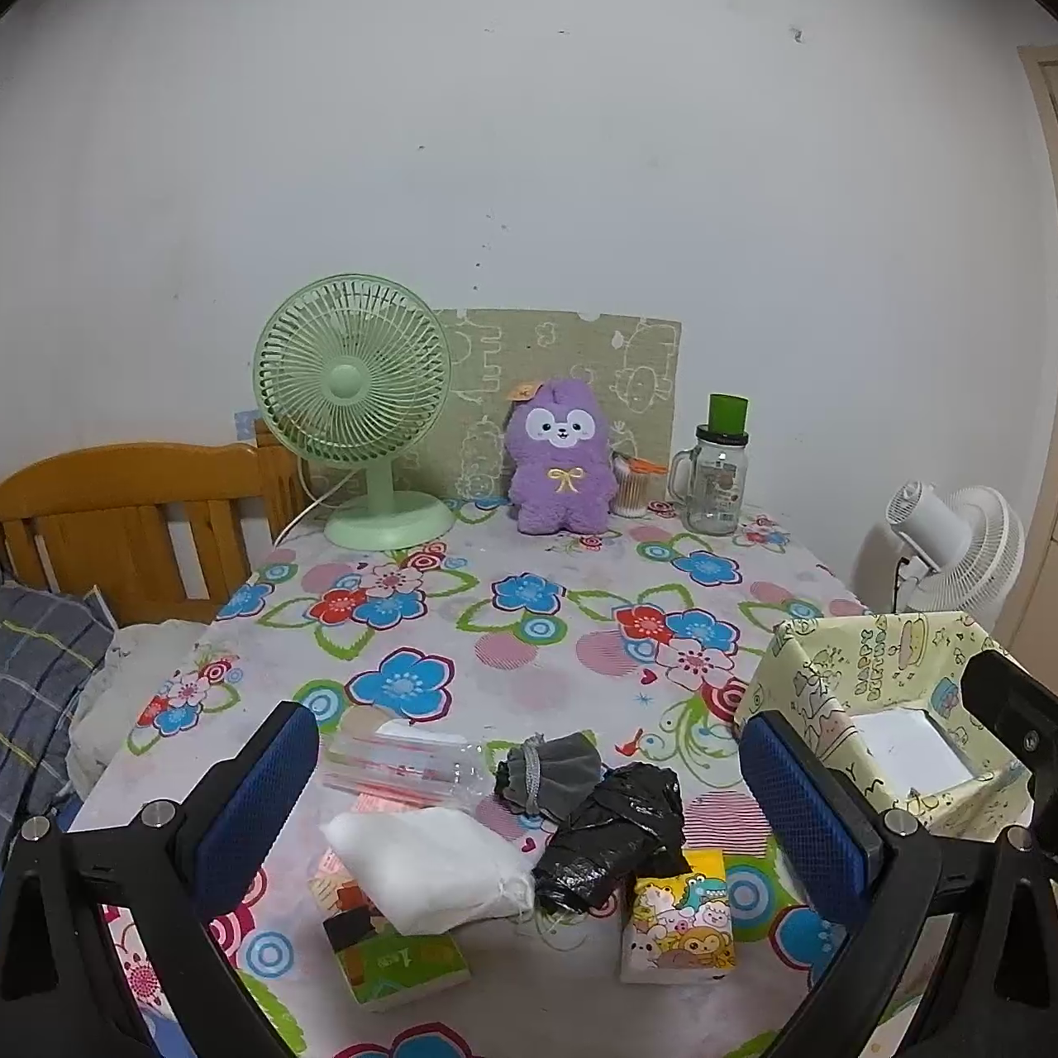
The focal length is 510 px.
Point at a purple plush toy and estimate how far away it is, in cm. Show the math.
Position in the image: (564, 485)
Endpoints: (516, 462), (608, 454)
Apparent size = sqrt((608 - 516)^2 + (462 - 454)^2) = 92 px
Actual size: about 12.3 cm
Distance from the camera = focal length * actual size / apparent size = 510 * 12.3 / 92 = 68.2 cm
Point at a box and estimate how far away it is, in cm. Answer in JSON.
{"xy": [679, 929], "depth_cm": 18.3}
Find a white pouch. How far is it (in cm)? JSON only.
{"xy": [436, 869], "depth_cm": 19.1}
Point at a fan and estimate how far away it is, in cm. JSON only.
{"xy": [353, 350], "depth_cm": 46.2}
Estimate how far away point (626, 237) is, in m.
0.618
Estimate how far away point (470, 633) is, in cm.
45.1
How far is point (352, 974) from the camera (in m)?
0.157
